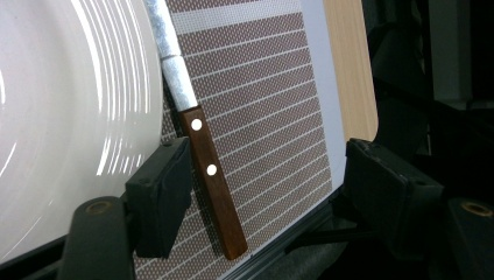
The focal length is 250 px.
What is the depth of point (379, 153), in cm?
8.9
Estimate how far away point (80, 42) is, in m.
0.09
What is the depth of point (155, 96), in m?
0.10
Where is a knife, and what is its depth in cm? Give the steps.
Pixel: (224, 215)
Endpoints: (184, 131), (206, 124)
Apparent size = √((206 - 184)² + (131 - 124)²) = 23 px
Physical size ≈ 1.3 cm
Distance = focal length × physical size / apparent size = 250 × 1.3 / 23 = 14.1 cm
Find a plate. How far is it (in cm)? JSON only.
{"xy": [80, 90], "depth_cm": 9.2}
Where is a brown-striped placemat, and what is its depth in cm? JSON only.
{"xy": [242, 37], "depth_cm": 16.1}
